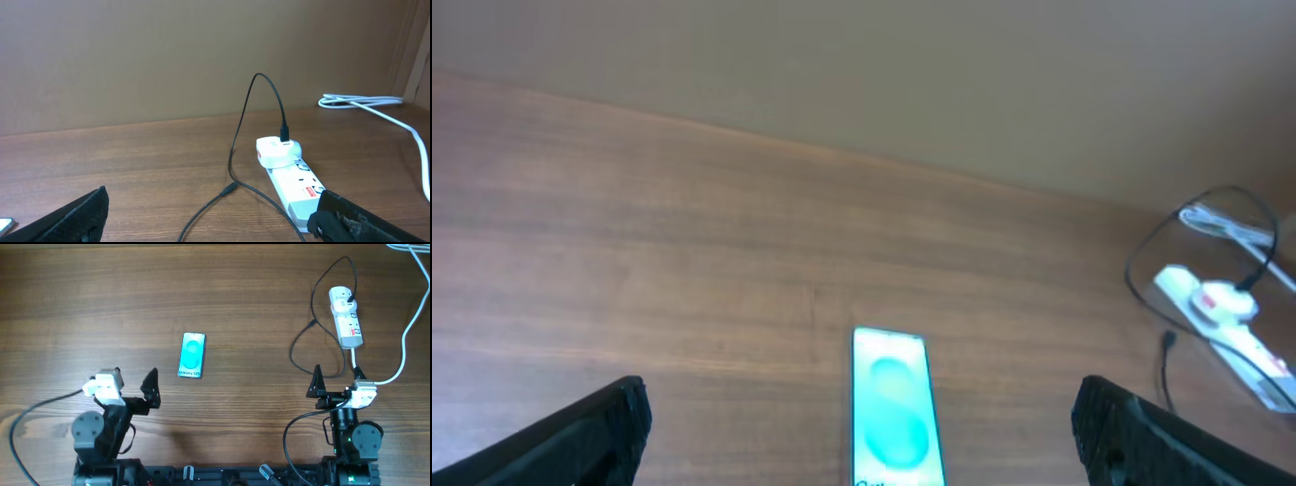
Input: How far left/right must the TCP travel to sit in line with the socket at pixel x=295, y=181?
Output: 12.3 cm to the right.
Input: How far forward along the approach axis does the socket at pixel x=295, y=181 sit relative to the gripper's fingertips?
Output: 18.8 cm.
